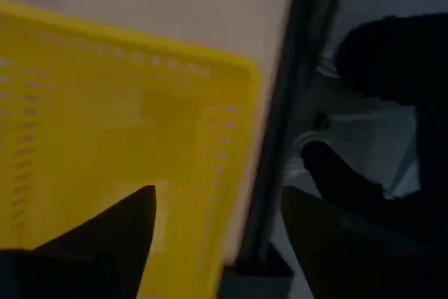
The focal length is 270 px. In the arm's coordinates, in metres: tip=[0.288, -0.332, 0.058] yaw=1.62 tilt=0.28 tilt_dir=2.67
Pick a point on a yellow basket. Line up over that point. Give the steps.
Yellow basket: at (94, 111)
Spot straight below the gripper: (203, 175)
Offset right in the picture ~ -0.062 m
Offset up in the picture ~ 0.038 m
Picture right, in the arm's axes = (cos(yaw), sin(yaw)) = (cos(1.62), sin(1.62)) = (-0.049, 0.999)
Picture up, in the arm's axes = (-sin(yaw), cos(yaw)) = (-0.999, -0.049)
Move = offset right * picture right + offset up * picture up = -0.062 * (-0.049, 0.999) + 0.038 * (-0.999, -0.049) = (-0.035, -0.064) m
New position = tip + move = (0.288, -0.332) + (-0.035, -0.064) = (0.253, -0.396) m
Distance to move = sqrt((-0.035)**2 + (-0.064)**2) = 0.073 m
Already lined up (within 0.02 m)? 0.073 >= 0.02, so no
